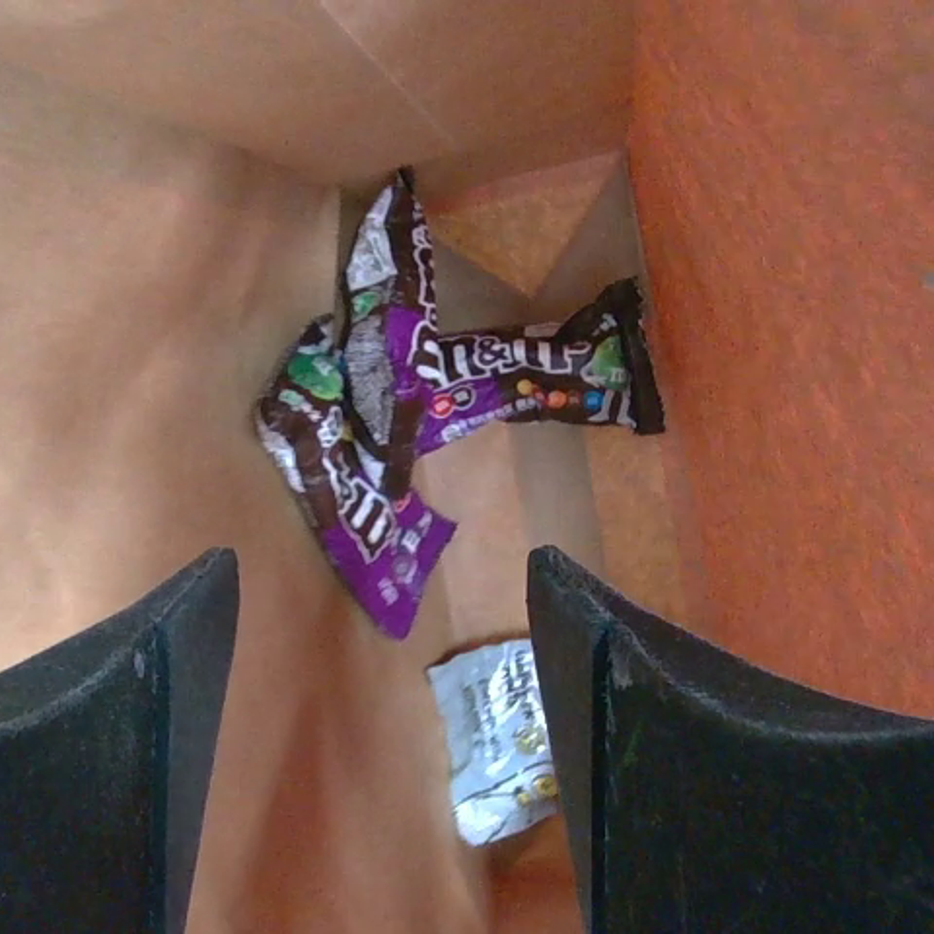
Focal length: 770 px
Q1. Left or right of the claw is the small silver-white packet?
A1. Right.

Q2. Report the distance the small silver-white packet lies ahead of the fingertips along the gripper's heading. Give it in mm.
A2. 37 millimetres.

